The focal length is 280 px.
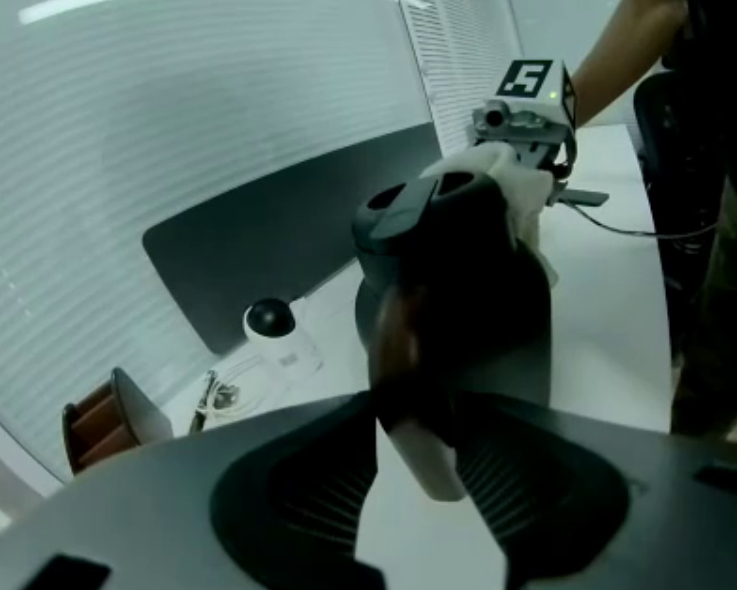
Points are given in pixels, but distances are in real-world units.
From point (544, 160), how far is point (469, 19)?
51.97 inches

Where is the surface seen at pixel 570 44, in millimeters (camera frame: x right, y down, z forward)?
(1185, -1520, 1040)

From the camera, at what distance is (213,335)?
48.1cm

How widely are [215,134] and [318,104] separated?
247mm

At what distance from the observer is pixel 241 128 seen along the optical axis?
0.474 m

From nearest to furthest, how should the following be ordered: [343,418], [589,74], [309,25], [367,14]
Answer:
1. [343,418]
2. [589,74]
3. [309,25]
4. [367,14]

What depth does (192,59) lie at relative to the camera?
375mm

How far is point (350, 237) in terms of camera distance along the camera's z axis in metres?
0.650

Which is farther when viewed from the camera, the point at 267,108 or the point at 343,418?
the point at 267,108

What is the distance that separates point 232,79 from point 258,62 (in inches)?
2.81

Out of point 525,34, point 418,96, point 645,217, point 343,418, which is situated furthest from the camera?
point 525,34

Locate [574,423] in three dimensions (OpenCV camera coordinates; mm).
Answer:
(51, 35, 60)

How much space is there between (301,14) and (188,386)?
0.811 m

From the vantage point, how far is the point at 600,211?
1.483ft

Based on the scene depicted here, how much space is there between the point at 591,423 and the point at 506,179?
14.6 centimetres

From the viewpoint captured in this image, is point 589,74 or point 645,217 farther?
point 645,217

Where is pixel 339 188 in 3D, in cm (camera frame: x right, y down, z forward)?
(-6.9, -23.2, 59.9)

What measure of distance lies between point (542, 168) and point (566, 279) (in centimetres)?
21.2

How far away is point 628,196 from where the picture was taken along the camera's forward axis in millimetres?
457

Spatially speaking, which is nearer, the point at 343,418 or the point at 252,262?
the point at 343,418

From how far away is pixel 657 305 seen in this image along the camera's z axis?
246mm

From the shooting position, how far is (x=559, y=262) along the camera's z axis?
390mm

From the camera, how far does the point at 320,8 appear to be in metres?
0.488
